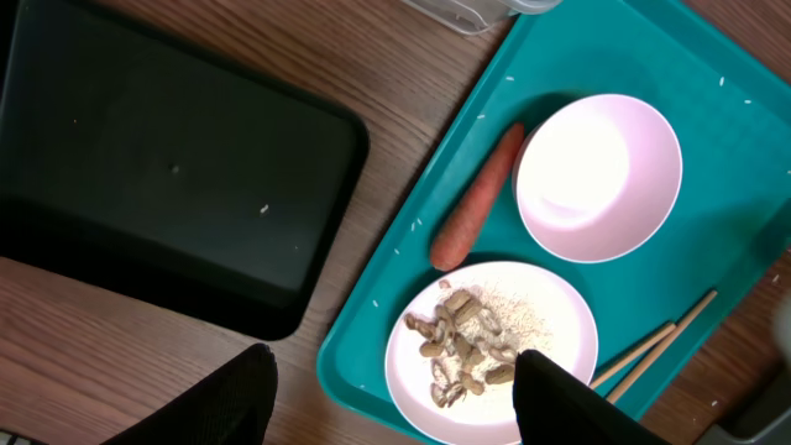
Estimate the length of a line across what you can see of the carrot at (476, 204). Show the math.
Actual span ≈ 12.4 cm
Edge pixels: (437, 269), (523, 130)
Span in pixels = sqrt((523 - 437)^2 + (269 - 130)^2) = 163 px
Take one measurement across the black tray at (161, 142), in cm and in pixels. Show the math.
Actual span ≈ 19.1 cm
Edge pixels: (116, 290), (195, 48)
Span in pixels = sqrt((195 - 116)^2 + (290 - 48)^2) = 255 px
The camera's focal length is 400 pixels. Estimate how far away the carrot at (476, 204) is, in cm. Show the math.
Distance = focal length * actual span / span in pixels = 400 * 12.4 / 163 = 30.4 cm
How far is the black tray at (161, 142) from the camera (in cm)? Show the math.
Distance = focal length * actual span / span in pixels = 400 * 19.1 / 255 = 30.0 cm
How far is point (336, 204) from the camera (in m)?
0.322
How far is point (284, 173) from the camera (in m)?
0.313
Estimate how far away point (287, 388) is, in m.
0.367
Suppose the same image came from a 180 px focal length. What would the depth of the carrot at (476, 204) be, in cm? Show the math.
Distance = focal length * actual span / span in pixels = 180 * 12.4 / 163 = 13.7 cm
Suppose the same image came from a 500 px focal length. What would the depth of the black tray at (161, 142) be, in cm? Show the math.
Distance = focal length * actual span / span in pixels = 500 * 19.1 / 255 = 37.5 cm
